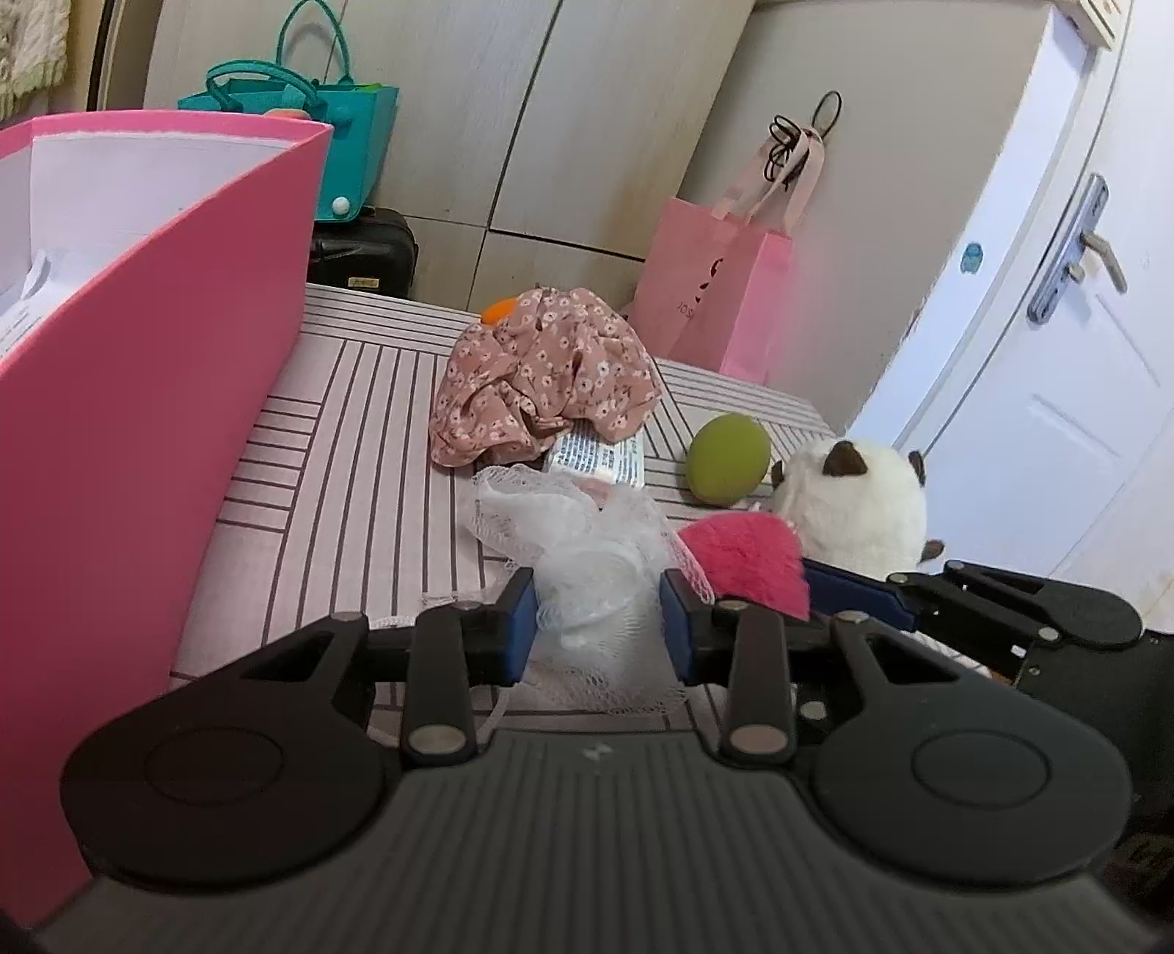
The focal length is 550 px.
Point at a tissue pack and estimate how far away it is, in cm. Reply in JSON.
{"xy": [598, 455], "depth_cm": 22.8}
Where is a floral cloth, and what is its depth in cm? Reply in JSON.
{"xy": [542, 374], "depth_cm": 22.0}
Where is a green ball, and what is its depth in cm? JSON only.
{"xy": [728, 459], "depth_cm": 25.4}
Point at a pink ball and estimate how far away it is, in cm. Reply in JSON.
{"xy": [740, 558], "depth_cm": 18.6}
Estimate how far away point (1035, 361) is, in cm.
54.7
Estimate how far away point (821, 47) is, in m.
0.646
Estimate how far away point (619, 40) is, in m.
0.766
